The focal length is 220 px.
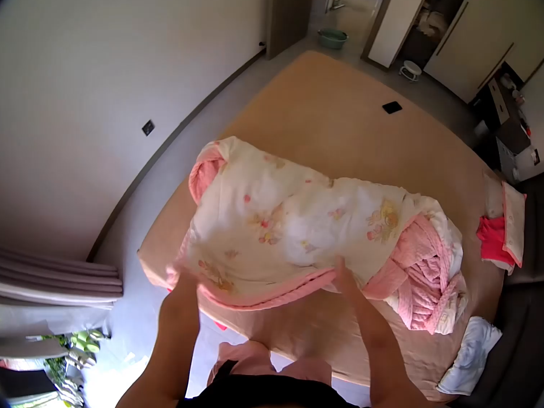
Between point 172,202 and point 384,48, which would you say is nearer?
point 172,202

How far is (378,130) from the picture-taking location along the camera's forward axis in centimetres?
109.7

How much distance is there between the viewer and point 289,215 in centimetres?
86.1

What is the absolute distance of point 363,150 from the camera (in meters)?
1.067

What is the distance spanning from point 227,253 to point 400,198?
75.6 cm

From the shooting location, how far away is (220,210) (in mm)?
825

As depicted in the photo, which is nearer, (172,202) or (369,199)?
(369,199)

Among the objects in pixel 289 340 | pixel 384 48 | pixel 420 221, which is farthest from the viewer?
pixel 384 48

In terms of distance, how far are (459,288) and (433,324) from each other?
235mm

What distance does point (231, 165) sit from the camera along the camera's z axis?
0.838 metres

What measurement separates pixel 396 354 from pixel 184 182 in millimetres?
1001

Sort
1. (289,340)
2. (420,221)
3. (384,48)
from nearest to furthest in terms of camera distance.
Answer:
(289,340), (420,221), (384,48)

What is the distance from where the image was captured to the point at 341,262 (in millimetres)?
660

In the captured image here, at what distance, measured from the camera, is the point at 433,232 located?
86.5 cm

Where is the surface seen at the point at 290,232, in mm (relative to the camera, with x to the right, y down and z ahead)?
(69, 108, 842)

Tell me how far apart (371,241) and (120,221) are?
162.3 cm

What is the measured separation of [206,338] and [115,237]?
979mm

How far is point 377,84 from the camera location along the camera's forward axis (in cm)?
136.9

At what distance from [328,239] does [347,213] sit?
5.26 inches

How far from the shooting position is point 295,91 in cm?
112.4

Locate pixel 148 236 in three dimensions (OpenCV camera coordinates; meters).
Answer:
(-0.580, 0.155, 0.923)

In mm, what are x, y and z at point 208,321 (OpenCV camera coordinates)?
(-412, 755, 1245)
